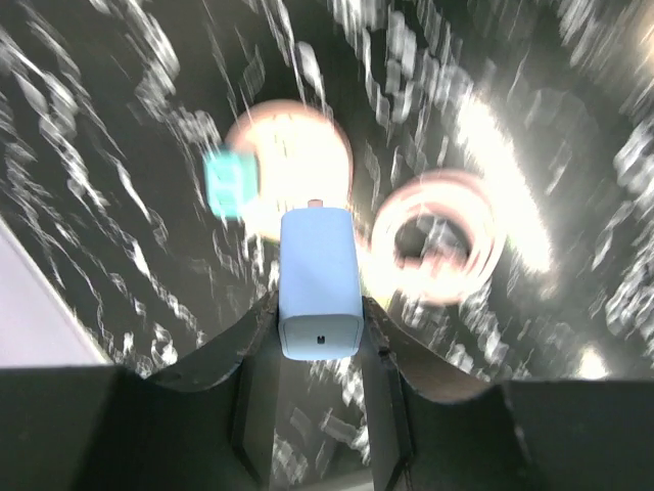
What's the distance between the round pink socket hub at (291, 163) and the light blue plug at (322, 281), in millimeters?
197
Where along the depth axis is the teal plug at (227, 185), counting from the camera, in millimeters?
272
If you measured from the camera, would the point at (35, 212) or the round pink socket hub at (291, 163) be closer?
round pink socket hub at (291, 163)
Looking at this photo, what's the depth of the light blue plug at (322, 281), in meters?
0.125
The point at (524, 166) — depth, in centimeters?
30.9
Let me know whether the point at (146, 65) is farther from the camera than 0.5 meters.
no
